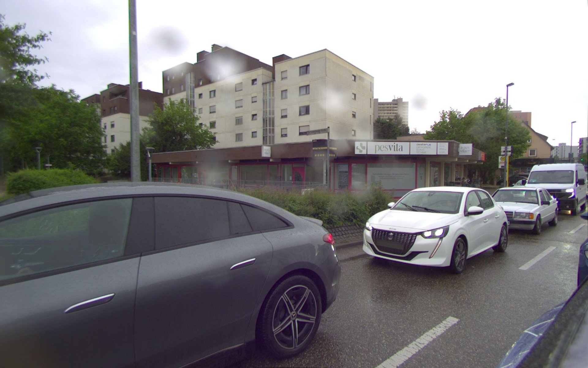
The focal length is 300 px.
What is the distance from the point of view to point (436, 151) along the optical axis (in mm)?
20780

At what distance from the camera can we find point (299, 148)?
22739mm

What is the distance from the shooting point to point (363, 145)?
20.2m

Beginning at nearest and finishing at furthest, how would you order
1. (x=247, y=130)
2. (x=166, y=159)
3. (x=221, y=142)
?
(x=166, y=159)
(x=247, y=130)
(x=221, y=142)

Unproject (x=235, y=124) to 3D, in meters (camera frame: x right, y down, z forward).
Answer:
(-9.19, -9.14, 51.54)

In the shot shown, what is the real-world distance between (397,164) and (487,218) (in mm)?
16613

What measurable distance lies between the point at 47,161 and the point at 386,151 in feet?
128

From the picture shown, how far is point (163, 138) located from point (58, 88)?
3417 cm

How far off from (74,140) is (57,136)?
8.11 ft

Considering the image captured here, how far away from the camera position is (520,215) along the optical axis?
9.07 meters

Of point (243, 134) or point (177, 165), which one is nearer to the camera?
point (177, 165)

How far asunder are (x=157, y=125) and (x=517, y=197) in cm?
3789

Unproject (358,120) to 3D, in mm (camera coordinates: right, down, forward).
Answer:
(10679, -8997, 47685)

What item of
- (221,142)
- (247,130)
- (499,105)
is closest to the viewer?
(499,105)

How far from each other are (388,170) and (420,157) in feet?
9.33

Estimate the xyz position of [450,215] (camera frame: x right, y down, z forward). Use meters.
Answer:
(2.80, 0.59, 5.32)

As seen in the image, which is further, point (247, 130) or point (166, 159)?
point (247, 130)

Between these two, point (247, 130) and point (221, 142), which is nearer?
point (247, 130)

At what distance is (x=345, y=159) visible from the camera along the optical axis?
2165 centimetres

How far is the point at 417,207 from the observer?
611cm

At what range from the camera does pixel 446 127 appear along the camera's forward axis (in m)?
42.3

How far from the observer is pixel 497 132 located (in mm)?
37110

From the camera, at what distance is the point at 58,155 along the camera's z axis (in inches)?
1616
